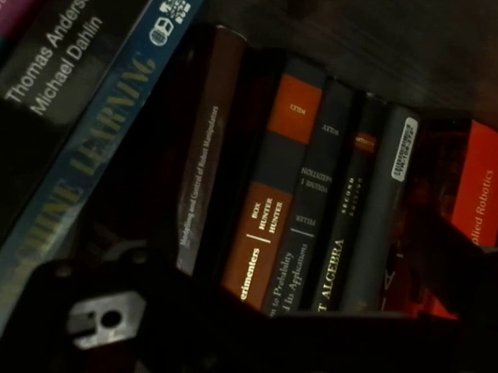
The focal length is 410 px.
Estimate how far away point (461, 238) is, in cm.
12.9
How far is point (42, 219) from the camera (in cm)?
17.9
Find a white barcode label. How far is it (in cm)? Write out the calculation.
Position in the image: (398, 171)
Endpoints: (396, 179), (412, 118)
Apparent size = √((412 - 396)² + (179 - 118)²) = 63 px
Real size ≈ 4.4 cm
Depth = focal length · real size / apparent size = 410 · 4.4 / 63 = 28.6 cm
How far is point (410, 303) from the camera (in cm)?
27.0
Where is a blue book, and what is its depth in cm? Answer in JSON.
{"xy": [51, 211], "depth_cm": 18.0}
